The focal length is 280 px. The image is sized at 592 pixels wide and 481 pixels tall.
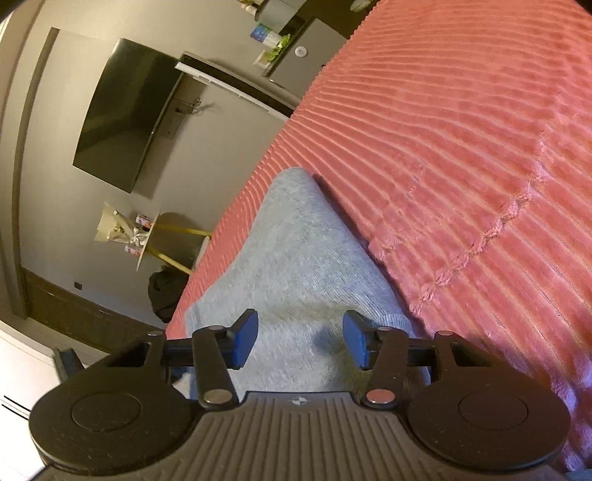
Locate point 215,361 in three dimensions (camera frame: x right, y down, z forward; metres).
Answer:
(-0.025, 0.032, 0.073)

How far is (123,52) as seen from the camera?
3.656 ft

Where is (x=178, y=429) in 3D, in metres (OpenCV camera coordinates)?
(-0.025, 0.036, 0.044)

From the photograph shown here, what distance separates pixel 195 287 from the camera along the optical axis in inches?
25.93

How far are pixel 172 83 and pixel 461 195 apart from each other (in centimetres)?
181.7

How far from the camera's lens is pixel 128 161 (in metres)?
1.574

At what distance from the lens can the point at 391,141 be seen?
8.76 inches

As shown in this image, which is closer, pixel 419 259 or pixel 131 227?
pixel 419 259

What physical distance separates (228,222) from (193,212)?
1619 mm

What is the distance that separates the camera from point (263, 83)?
1.424 meters

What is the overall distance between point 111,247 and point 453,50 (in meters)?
2.590

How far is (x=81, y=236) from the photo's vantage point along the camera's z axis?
186.6cm

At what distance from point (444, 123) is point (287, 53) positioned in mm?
1272

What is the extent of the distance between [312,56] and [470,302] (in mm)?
1401

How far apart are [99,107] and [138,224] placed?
3.014ft

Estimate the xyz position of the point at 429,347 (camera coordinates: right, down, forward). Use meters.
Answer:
(0.043, 0.032, 0.081)

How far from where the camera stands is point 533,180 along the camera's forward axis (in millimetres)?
106

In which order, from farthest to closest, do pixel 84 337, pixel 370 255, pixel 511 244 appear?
pixel 84 337, pixel 370 255, pixel 511 244

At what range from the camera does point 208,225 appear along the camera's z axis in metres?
2.136

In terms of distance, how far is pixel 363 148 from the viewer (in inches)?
10.09

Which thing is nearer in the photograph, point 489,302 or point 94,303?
point 489,302

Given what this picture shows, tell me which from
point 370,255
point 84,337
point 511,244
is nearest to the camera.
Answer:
point 511,244

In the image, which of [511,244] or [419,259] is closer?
[511,244]
